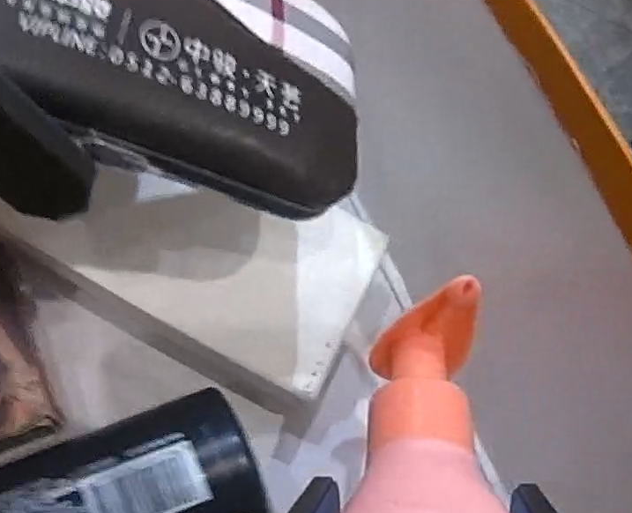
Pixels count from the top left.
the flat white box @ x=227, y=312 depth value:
193 millimetres
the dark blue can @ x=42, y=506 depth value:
153 millimetres
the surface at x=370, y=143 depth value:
219 millimetres
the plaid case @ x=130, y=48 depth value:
119 millimetres
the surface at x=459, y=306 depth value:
156 millimetres
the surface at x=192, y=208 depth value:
202 millimetres
